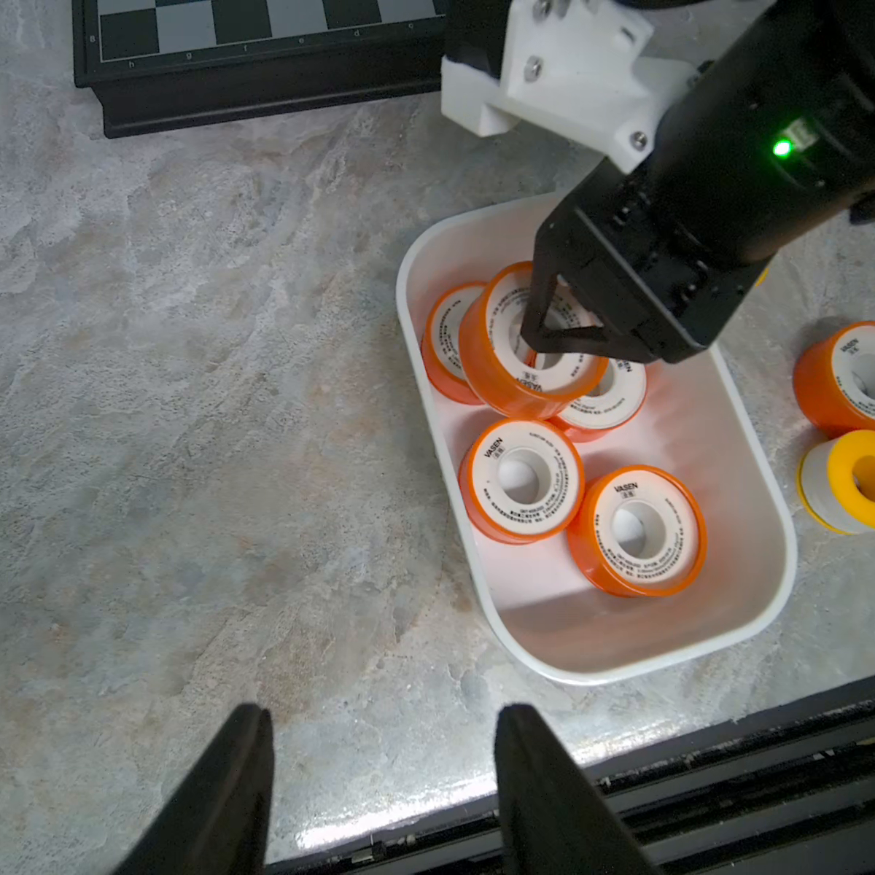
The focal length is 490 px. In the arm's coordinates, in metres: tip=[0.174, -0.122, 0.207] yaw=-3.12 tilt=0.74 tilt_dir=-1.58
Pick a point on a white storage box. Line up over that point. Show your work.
White storage box: at (755, 607)
Spot straight below the gripper: (378, 633)
Gap right in the image ≈ 0.187 m
Gap up in the image ≈ 0.014 m
Image right, in the arm's axes = (cos(yaw), sin(yaw)) = (cos(-3.12), sin(-3.12)) = (-1.000, -0.022)
Image up, in the arm's axes = (-sin(yaw), cos(yaw)) = (0.022, -1.000)
Move = gap right × image right + gap up × image up = 0.187 × (-1.000, -0.022) + 0.014 × (0.022, -1.000) = (-0.187, -0.018) m
Goal = tip + move = (0.174, -0.122) + (-0.187, -0.018) = (-0.013, -0.140) m
Length of the move = √((-0.187)² + (-0.018)²) = 0.188 m
Already lined up (within 0.02 m)? 0.188 ≥ 0.02, so no
